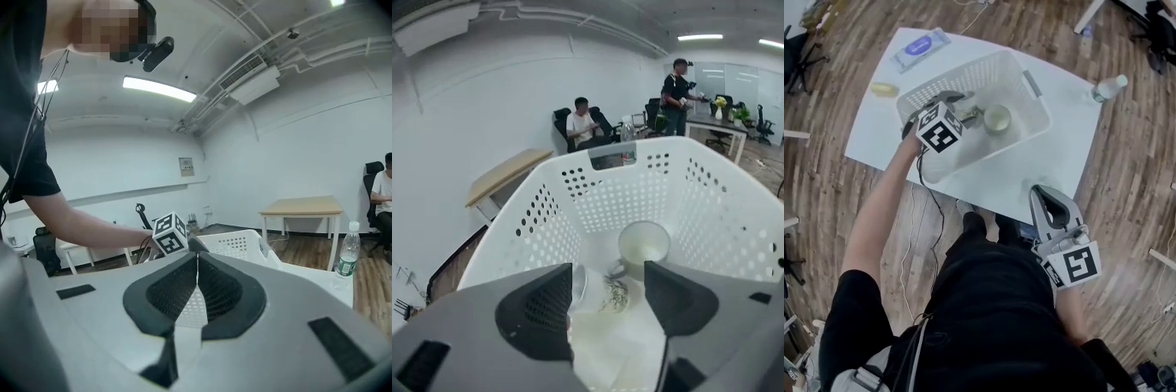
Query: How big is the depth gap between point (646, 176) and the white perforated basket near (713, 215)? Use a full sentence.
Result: Taking the white perforated basket near (713, 215) as the reference, point (646, 176) is farther away by 9 cm.
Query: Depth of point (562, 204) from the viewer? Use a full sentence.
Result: The range from the camera to point (562, 204) is 25 cm.
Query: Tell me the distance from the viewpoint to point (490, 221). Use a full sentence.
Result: The camera's distance to point (490, 221) comes out to 115 cm.
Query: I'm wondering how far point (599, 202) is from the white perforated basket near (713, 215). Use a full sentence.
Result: Taking depth into account, the white perforated basket near (713, 215) and point (599, 202) are 19 cm apart.
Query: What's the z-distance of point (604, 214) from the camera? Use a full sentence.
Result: Seen from the camera, point (604, 214) lies at a depth of 27 cm.
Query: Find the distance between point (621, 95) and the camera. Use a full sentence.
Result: From where the picture was taken, point (621, 95) is about 280 cm away.
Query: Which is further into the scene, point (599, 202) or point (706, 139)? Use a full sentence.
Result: Ranking point (599, 202) and point (706, 139) by depth, the farther comes out as point (706, 139).
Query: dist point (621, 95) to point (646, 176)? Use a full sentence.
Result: The 3D distance between point (621, 95) and point (646, 176) comes to 372 cm.
